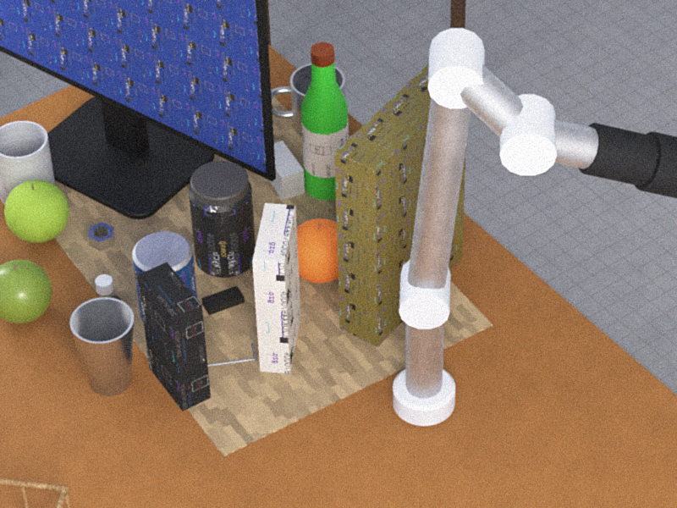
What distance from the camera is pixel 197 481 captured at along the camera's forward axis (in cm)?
243.6

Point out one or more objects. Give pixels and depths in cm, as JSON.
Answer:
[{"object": "cup", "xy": [105, 344], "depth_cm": 245.5}, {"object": "nut", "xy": [101, 240], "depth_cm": 270.1}]

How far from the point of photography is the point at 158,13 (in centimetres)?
258.7

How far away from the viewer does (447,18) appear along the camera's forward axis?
422.0 centimetres

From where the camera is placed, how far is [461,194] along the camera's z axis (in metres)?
2.604

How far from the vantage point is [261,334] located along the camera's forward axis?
8.225ft

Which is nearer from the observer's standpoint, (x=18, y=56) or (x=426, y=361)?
(x=426, y=361)

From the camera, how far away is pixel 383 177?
239.8cm

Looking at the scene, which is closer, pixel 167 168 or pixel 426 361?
pixel 426 361

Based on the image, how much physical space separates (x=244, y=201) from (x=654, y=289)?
1264 mm

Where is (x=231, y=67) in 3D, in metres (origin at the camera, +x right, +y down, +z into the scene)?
(-0.131, -0.229, 2.562)

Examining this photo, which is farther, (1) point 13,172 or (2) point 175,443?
(1) point 13,172

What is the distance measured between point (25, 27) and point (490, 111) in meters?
0.889

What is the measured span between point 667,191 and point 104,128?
3.170 feet

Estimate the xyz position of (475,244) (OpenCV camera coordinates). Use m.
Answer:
(0.177, -0.013, 2.709)

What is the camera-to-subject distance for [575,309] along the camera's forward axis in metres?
2.622

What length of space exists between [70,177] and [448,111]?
0.797 m

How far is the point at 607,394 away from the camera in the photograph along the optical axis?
2.519 m
